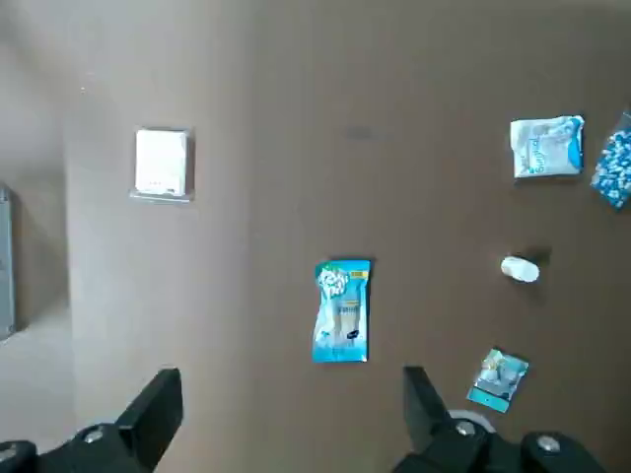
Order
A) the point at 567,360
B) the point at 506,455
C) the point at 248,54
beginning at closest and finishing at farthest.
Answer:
1. the point at 506,455
2. the point at 248,54
3. the point at 567,360

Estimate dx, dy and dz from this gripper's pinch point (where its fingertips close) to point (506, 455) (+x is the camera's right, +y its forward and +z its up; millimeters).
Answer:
(55, -62, 1)

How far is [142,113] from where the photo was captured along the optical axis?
601 mm

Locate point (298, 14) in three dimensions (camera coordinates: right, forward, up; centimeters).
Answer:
(-2.9, 58.8, 34.7)

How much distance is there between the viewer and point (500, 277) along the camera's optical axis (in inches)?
25.08

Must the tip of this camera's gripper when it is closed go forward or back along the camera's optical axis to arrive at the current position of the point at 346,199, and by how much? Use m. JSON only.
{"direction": "forward", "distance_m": 0.464}

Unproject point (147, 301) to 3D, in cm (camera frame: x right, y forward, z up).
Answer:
(-28.2, 63.4, -10.5)

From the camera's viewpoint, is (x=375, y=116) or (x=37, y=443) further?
(x=37, y=443)

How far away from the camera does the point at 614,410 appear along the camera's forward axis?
26.18 inches

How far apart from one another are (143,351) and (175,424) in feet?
1.905

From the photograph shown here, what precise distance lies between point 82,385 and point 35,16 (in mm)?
599

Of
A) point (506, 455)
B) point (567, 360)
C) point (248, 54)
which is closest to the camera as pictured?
point (506, 455)

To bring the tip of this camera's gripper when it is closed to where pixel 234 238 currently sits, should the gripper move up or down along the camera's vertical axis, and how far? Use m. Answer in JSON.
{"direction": "up", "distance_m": 0.053}

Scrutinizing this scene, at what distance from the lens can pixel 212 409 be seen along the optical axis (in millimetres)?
655

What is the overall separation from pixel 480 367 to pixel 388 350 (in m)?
0.163

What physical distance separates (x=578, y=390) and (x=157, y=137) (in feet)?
2.723

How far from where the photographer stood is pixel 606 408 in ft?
2.179

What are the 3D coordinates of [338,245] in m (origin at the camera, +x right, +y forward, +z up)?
(0.036, 0.628, -0.013)

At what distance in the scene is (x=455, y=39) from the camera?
594mm

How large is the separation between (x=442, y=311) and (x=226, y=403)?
0.401 meters

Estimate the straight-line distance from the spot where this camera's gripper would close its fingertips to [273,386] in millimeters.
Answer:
539

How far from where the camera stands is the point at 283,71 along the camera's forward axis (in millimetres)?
596

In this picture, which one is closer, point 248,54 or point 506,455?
point 506,455

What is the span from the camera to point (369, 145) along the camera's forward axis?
610mm

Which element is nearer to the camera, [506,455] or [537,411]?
[506,455]

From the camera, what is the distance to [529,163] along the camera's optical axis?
2.007 ft

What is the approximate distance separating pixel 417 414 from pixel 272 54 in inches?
23.39
